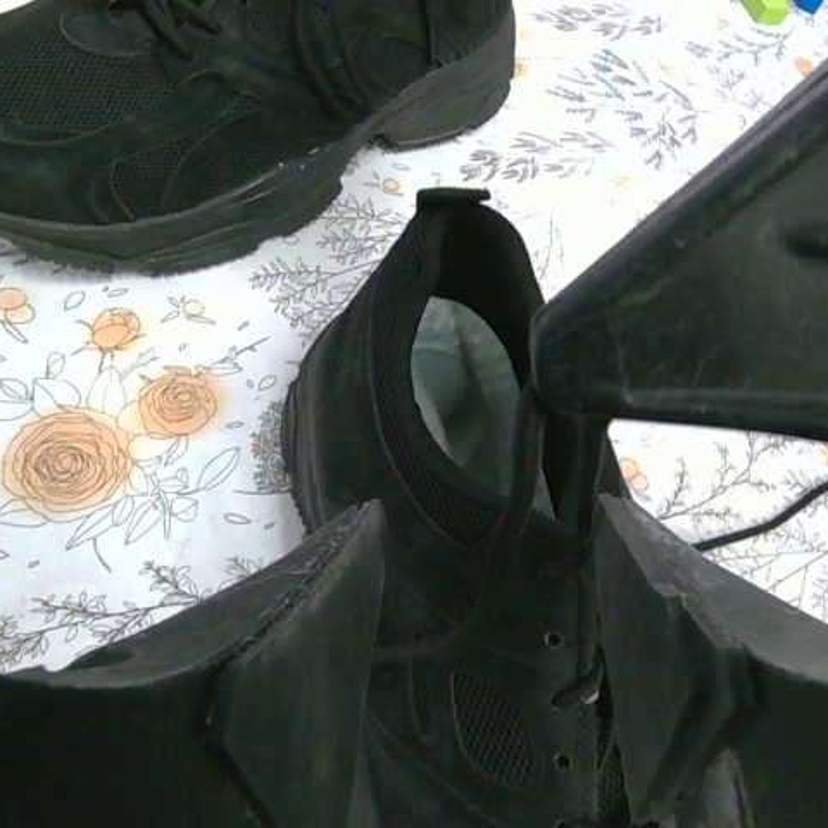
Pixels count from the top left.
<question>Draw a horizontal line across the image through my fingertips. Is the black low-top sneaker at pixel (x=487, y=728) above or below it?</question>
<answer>below</answer>
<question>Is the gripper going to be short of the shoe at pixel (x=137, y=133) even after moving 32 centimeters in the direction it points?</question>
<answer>no</answer>
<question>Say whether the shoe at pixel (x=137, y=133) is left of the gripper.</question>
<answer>yes</answer>
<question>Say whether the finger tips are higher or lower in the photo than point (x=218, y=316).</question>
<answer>lower</answer>
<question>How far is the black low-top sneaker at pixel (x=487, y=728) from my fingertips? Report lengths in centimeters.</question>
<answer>6.2</answer>
